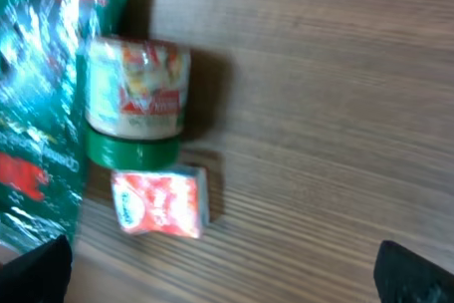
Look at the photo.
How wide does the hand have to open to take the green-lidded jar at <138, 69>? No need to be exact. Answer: About 6 cm.
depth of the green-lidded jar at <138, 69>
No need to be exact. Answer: Maybe 20 cm.
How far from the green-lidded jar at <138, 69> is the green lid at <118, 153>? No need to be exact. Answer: About 6 cm apart.
